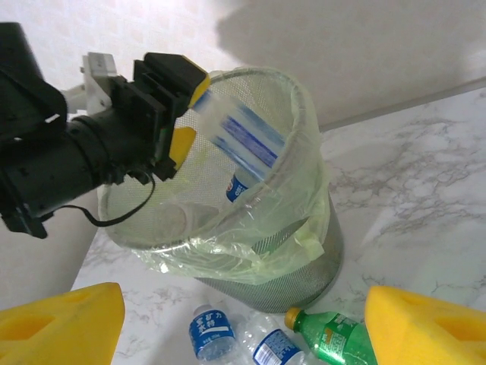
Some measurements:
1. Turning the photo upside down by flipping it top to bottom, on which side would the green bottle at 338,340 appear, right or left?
right
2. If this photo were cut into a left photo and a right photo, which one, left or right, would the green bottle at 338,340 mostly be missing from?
left
